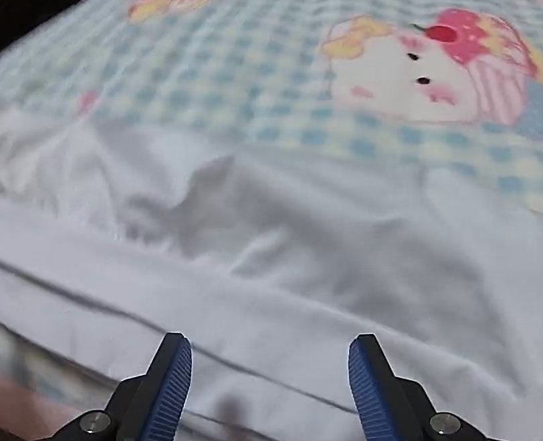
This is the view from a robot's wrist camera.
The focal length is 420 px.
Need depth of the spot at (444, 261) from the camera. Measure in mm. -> Somewhere near 137 mm.
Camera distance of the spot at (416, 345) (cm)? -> 13.6 cm.
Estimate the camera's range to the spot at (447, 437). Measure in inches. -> Estimated at 2.7 in.
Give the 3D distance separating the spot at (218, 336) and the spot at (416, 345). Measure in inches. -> About 2.9 in, straight-line.
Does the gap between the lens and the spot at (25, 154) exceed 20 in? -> nope
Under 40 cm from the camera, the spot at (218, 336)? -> yep
